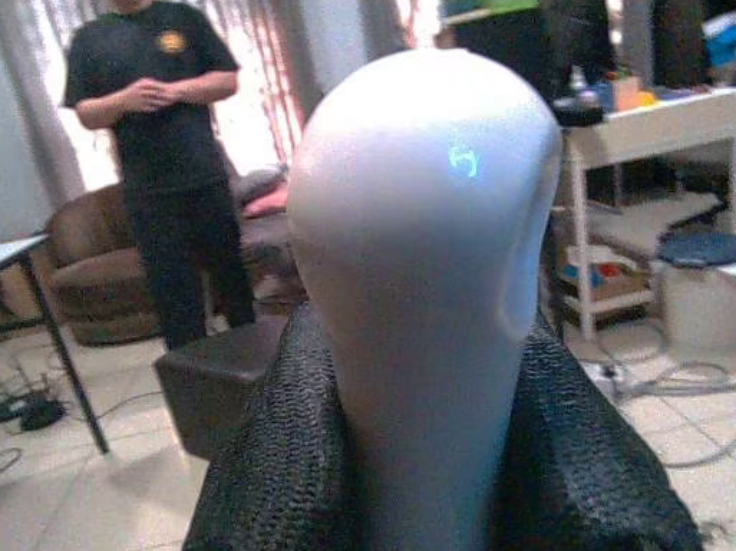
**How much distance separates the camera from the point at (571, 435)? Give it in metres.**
0.064 metres

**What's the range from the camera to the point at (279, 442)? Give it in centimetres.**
6.1 centimetres

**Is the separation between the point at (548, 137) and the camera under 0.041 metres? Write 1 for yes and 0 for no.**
0

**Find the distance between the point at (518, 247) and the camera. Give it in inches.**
2.4 inches

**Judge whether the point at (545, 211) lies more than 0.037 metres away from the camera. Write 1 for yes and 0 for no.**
1

